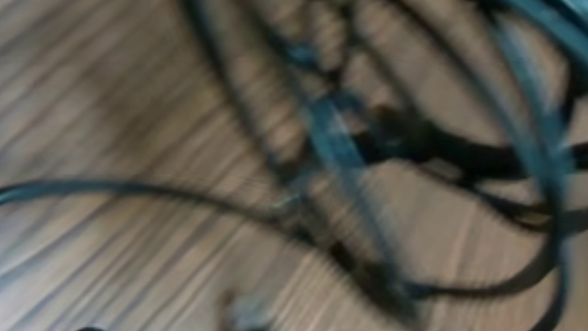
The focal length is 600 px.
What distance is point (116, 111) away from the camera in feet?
0.740

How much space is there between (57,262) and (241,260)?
0.069 metres

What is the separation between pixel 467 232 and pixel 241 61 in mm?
173

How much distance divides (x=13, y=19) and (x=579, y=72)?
0.180 m

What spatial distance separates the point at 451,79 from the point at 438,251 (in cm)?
11.1

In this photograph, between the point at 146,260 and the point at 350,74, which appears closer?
the point at 146,260

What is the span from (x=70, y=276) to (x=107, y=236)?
0.017 meters

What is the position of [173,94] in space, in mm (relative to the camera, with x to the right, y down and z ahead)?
(-46, -28, 241)

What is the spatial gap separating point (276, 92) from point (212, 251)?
7.8 cm

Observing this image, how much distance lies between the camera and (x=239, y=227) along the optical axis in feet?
0.815

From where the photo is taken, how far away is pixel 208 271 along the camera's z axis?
23.6 centimetres

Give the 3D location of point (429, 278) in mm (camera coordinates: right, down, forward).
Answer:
(73, 61, 317)

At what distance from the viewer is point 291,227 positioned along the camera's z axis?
0.264 m

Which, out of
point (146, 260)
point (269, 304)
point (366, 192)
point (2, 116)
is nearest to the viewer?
point (2, 116)

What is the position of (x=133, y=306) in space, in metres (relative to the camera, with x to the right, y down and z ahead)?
(-0.054, 0.048, 0.215)

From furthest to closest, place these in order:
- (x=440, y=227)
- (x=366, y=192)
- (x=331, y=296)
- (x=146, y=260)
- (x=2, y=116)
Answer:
1. (x=440, y=227)
2. (x=366, y=192)
3. (x=331, y=296)
4. (x=146, y=260)
5. (x=2, y=116)

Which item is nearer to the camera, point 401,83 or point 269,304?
point 269,304

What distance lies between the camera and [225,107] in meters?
0.255

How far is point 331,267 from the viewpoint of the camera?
0.275 metres

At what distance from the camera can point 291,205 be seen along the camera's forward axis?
0.267 meters

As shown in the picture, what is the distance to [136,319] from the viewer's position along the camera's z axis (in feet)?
0.707

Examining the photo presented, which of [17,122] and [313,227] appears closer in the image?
[17,122]

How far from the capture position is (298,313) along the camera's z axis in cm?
25.9
